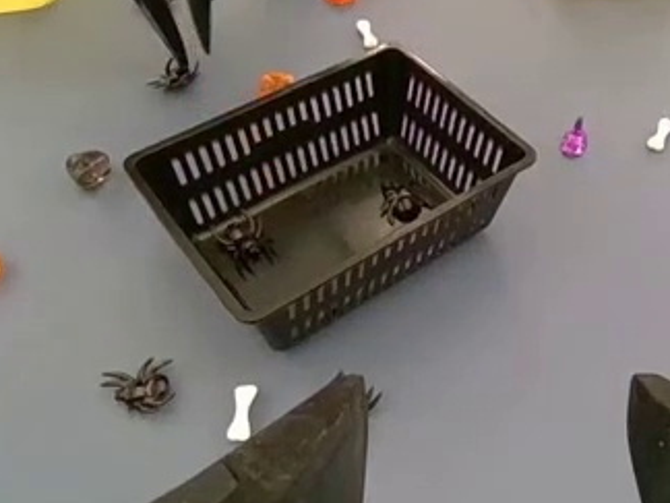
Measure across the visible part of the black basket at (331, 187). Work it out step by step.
Real size: about 10.9 cm
Opposite edges: (285, 87), (400, 277)
Size in the image = sqrt((400 - 285)^2 + (277 - 87)^2) = 222 px
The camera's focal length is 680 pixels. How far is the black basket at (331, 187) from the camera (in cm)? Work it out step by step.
Distance = focal length * real size / size in the image = 680 * 10.9 / 222 = 33.4 cm
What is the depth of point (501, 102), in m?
0.417
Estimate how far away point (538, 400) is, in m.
0.298
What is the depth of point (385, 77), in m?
0.358
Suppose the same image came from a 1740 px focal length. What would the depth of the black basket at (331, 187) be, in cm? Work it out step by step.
Distance = focal length * real size / size in the image = 1740 * 10.9 / 222 = 85.4 cm
